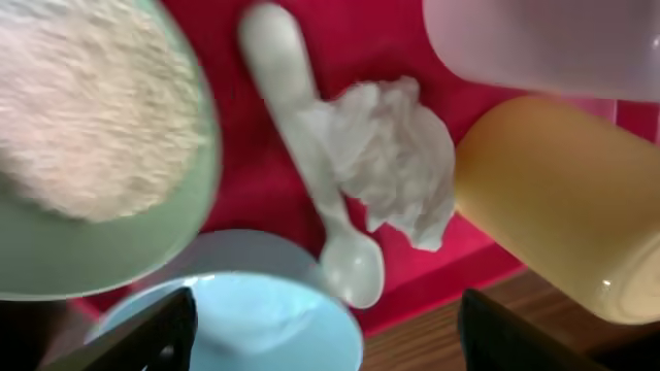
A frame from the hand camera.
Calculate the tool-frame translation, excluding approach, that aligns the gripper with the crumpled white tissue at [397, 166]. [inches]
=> 1.0 in right, 0.9 in up
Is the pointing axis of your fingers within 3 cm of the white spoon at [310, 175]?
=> yep
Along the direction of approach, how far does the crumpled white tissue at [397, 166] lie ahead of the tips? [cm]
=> 4.7 cm
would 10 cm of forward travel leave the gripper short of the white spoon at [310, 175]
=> nope
